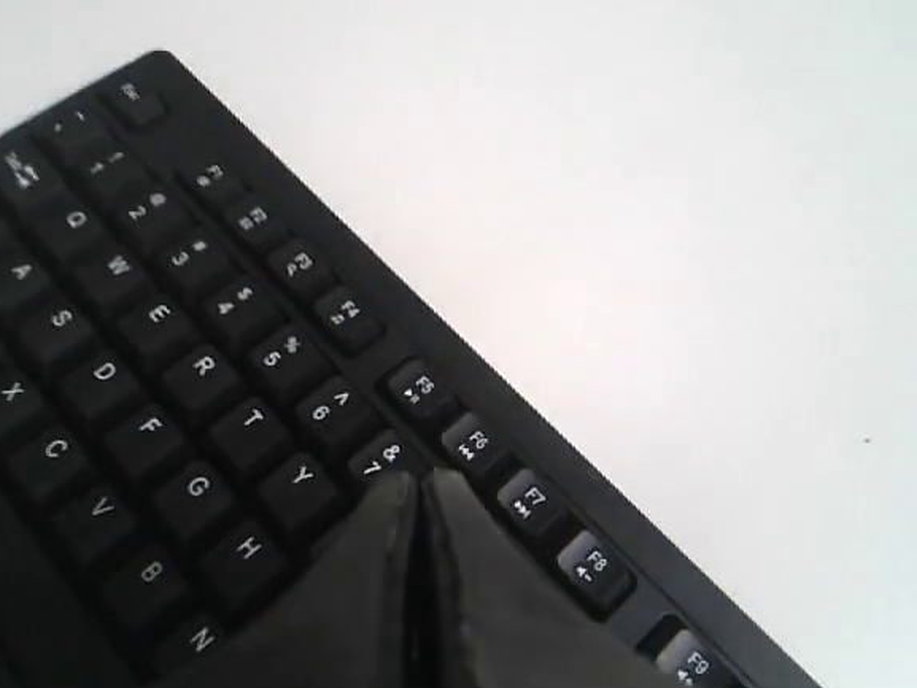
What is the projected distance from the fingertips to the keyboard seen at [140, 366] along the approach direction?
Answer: 7.8 centimetres
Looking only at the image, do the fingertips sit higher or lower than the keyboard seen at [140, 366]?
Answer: lower
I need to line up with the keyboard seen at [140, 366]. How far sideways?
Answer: left: 6.6 centimetres
